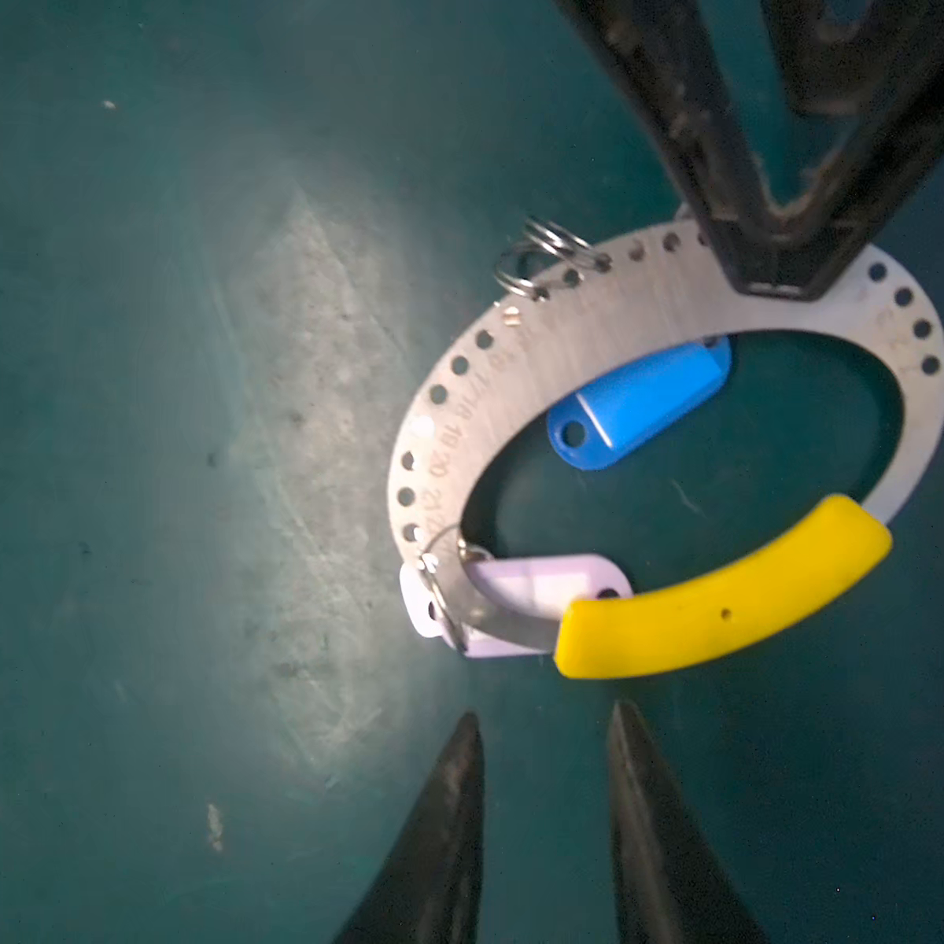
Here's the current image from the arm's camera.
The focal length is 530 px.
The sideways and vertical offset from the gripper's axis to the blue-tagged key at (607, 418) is 1.7 cm to the right and 3.7 cm up.
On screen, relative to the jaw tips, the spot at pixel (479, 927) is lower.
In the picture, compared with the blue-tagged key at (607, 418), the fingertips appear lower.
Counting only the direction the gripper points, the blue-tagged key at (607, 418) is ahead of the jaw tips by 5.2 cm.
